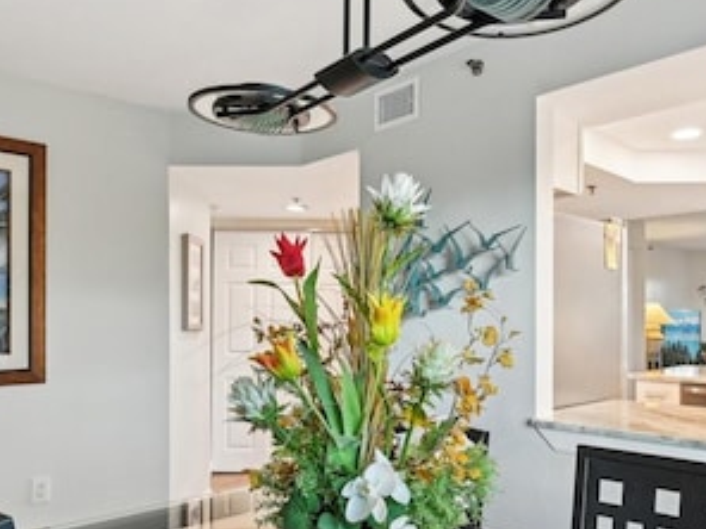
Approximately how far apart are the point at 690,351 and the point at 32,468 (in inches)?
317

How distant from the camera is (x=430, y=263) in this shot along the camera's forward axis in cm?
298

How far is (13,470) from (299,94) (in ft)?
8.87

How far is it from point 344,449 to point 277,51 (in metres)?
2.30

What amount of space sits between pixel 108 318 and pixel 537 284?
7.63 feet

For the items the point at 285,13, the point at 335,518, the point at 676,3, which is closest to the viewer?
the point at 335,518

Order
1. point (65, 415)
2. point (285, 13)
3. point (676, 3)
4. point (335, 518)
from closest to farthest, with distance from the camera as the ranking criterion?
1. point (335, 518)
2. point (676, 3)
3. point (285, 13)
4. point (65, 415)

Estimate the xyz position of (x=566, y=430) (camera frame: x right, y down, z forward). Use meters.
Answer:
(0.78, 0.61, 2.44)

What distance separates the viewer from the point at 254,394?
1284mm

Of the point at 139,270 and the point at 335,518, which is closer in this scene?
the point at 335,518

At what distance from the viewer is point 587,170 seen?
376 cm

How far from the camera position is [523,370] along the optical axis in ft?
8.60

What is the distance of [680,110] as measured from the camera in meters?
3.30

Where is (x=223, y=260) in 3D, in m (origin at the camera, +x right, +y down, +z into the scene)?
(-1.06, -0.01, 5.76)

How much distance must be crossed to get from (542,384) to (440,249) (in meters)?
0.74

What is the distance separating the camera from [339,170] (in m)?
3.81

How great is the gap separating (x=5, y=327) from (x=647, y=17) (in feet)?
10.1

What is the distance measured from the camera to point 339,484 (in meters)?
1.20

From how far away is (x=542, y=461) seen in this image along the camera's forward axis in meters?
2.52

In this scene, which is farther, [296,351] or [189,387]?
[189,387]

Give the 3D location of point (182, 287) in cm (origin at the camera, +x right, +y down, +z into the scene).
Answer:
(-115, 17, 477)

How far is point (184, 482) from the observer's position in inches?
182
